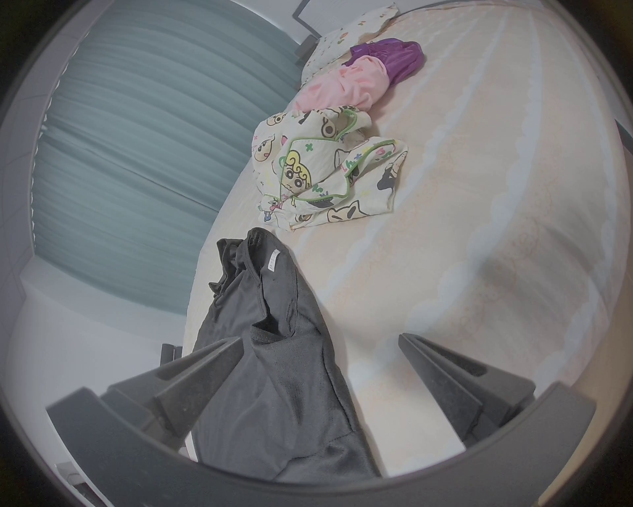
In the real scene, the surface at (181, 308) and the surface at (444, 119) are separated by 2843mm, point to point.
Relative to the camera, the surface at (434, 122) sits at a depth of 122mm.
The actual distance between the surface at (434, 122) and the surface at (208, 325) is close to 555mm.
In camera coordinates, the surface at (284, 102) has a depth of 1188mm.
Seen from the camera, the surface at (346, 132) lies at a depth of 147mm.
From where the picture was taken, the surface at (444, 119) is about 114mm away.
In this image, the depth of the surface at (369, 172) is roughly 160mm.
